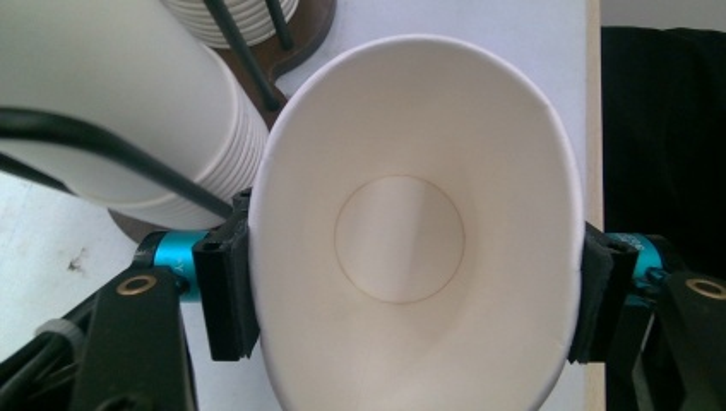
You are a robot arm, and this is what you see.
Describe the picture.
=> A black gripper with blue parts holds an empty white cup above a pale table, beside stacked white cups in a holder with dark wire rods.
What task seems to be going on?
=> Gripping a paper cup
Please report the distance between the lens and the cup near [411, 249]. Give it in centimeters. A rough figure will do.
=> 15cm
